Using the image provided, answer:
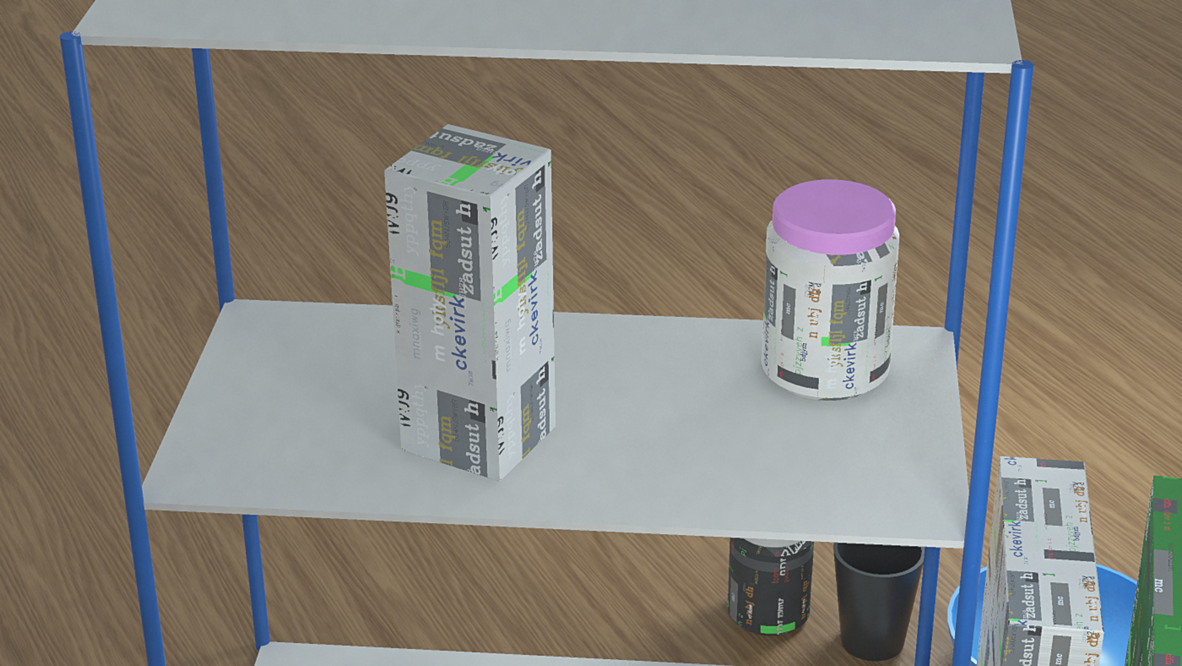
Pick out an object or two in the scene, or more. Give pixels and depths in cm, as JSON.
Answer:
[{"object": "box", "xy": [473, 298], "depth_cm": 131.4}, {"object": "cup", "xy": [875, 596], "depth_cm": 166.9}]

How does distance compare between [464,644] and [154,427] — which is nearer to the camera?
[464,644]

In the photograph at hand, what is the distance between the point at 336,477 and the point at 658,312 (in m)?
0.823

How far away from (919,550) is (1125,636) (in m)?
0.176

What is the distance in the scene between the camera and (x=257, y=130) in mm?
2515

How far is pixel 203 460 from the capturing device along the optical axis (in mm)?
1397

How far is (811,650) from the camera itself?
67.82 inches

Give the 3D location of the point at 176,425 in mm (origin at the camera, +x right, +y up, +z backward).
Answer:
(-267, -60, -1430)

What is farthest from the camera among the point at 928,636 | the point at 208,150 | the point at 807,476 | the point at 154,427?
the point at 154,427

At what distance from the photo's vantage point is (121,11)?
4.025 feet

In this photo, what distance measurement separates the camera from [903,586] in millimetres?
1667

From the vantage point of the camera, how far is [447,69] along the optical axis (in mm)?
2654

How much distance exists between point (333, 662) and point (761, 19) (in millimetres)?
713

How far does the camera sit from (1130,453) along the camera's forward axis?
1.951 metres

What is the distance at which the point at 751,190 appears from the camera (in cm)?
238.2

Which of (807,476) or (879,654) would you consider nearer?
(807,476)

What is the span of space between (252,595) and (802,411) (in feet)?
1.627

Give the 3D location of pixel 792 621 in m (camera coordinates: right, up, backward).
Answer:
(0.157, -0.224, -1.729)
